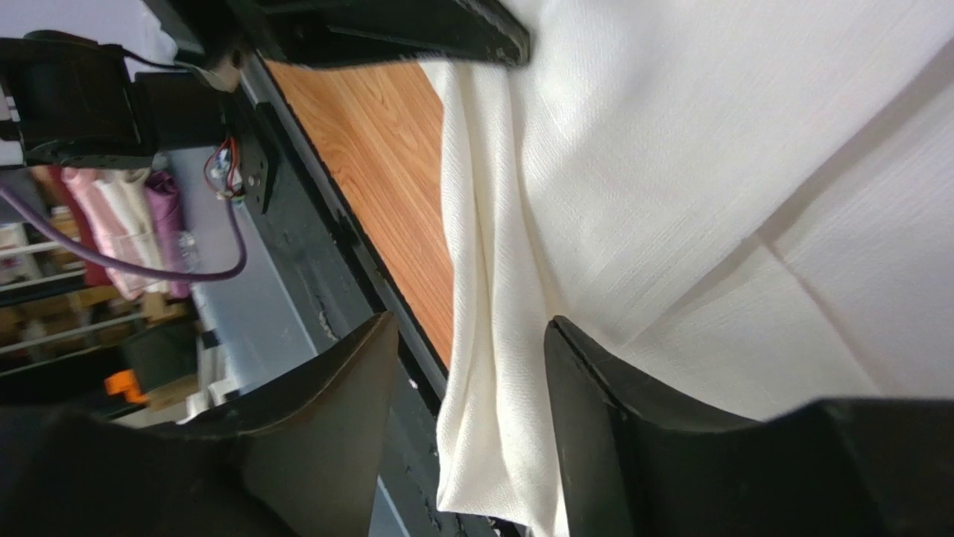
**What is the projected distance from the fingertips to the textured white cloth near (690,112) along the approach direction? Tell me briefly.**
Roughly 1.3 inches.

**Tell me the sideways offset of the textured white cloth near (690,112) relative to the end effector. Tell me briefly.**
Approximately 2.4 inches to the right.

